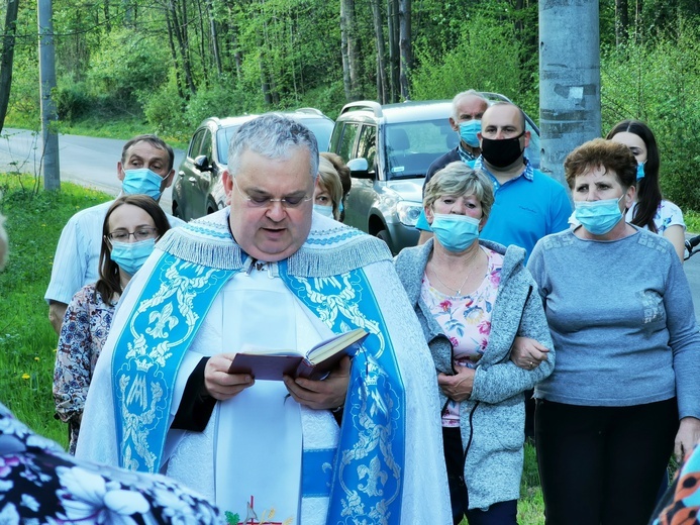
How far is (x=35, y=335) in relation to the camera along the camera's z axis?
9.28m

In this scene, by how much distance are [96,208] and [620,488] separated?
3.13m

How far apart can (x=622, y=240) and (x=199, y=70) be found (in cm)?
4567

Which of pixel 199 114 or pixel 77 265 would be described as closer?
pixel 77 265

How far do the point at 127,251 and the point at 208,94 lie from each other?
124ft

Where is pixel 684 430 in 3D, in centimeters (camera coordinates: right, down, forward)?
(141, 71, 451)

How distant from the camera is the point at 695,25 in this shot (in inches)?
1133

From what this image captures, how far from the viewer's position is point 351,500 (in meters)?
3.67

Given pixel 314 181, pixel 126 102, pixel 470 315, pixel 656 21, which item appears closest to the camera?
pixel 314 181

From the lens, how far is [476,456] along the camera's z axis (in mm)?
4348

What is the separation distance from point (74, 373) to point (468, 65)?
19.7 metres

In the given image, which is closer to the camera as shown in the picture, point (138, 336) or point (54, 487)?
point (54, 487)

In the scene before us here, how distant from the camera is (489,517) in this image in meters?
4.35

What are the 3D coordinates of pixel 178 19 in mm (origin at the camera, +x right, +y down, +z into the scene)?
(-8138, -11512, 50656)

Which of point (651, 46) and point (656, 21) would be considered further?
point (656, 21)

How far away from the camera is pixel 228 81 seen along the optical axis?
1706 inches

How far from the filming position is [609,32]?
35750 mm

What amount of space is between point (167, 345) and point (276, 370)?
51 cm

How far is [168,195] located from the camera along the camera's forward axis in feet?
71.8

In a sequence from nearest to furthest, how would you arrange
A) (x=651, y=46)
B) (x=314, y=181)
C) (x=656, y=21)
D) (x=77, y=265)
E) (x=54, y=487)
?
(x=54, y=487) → (x=314, y=181) → (x=77, y=265) → (x=651, y=46) → (x=656, y=21)

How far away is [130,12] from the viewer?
65750mm

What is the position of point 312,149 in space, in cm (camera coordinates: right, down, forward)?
(-13, -39, 366)

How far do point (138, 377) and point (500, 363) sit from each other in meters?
1.54
